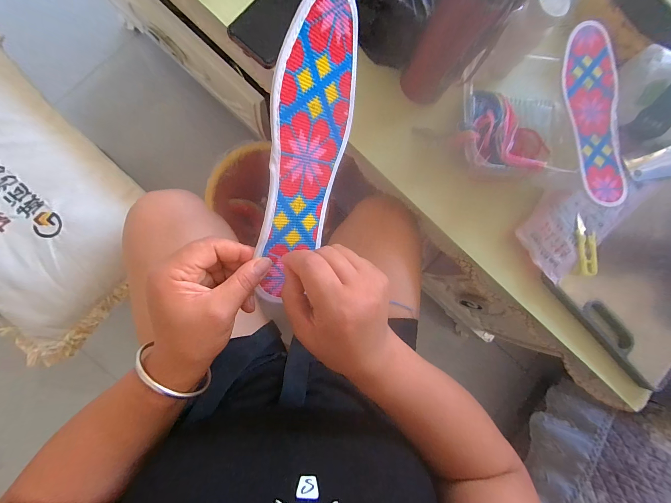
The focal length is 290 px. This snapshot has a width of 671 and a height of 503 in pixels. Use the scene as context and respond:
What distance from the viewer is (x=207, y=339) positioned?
219mm

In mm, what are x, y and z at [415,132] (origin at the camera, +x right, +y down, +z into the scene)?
(117, -173, 424)

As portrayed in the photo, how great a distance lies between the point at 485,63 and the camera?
42.8cm

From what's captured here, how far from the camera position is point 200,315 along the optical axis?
0.700 feet

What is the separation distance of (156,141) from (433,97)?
98.4 cm

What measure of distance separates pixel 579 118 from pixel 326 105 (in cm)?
37.7

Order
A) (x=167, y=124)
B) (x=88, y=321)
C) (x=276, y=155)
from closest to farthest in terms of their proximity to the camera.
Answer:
(x=276, y=155), (x=88, y=321), (x=167, y=124)

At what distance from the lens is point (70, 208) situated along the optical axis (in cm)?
47.4

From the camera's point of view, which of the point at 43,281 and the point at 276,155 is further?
the point at 43,281

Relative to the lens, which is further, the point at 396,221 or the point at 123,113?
the point at 123,113

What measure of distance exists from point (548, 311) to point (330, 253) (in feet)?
1.311

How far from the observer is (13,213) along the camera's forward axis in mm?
456

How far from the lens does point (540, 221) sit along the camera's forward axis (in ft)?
1.413

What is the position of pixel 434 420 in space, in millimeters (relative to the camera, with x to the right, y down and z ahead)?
(91, 155, 268)

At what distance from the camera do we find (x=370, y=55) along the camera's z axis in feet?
1.391

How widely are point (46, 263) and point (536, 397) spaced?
4.265 ft

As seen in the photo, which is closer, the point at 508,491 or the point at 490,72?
the point at 508,491

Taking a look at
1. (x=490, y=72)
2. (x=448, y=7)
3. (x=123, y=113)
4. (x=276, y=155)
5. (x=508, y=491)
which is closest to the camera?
(x=276, y=155)

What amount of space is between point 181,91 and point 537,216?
3.664 ft

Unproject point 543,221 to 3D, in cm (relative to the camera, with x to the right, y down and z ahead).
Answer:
(30.8, -4.5, 43.1)

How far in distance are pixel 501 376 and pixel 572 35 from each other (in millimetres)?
1029

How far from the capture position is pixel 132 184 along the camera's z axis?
1.745ft

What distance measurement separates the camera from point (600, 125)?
39.5cm
